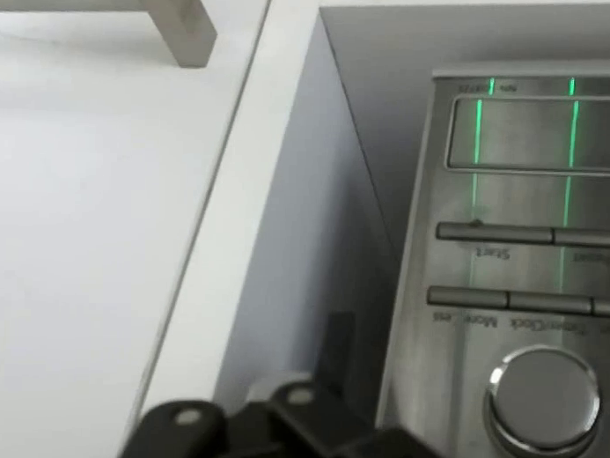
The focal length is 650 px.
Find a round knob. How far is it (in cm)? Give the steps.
Position in the image: (543, 392)
Endpoints: (487, 392), (597, 417)
Size in pixels = √((597 - 487)² + (417 - 392)²) = 113 px
Physical size ≈ 2.7 cm
Depth = focal length × physical size / size in pixels = 650 × 2.7 / 113 = 15.5 cm
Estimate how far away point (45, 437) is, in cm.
17.8
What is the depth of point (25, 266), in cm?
20.5
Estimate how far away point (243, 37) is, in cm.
23.7
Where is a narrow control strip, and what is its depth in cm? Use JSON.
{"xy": [457, 231], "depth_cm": 20.1}
